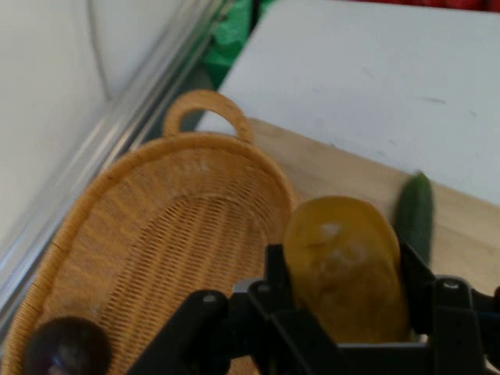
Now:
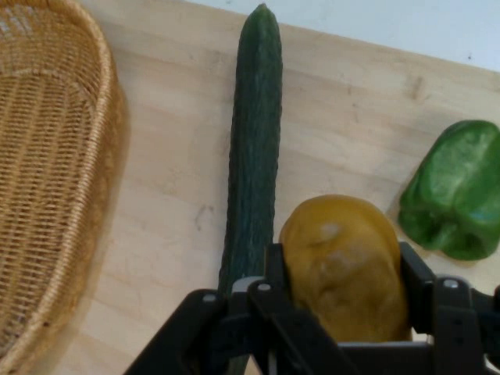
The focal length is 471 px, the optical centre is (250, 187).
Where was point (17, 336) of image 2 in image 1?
out of view
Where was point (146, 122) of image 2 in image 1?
hidden
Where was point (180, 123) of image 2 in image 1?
hidden
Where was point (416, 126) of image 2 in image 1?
out of view
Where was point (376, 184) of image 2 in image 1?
out of view
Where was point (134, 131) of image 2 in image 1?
hidden
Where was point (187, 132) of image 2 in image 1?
hidden
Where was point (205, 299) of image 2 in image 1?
on the gripper
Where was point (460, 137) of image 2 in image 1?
out of view
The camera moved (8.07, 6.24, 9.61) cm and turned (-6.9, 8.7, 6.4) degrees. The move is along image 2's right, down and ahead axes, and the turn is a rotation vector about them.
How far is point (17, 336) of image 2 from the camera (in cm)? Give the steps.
Match in image 1: out of view, so can't triangulate
Depth ≈ 35.6 cm
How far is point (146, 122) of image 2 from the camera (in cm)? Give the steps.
Match in image 1: hidden, so can't triangulate
Depth ≈ 41.7 cm
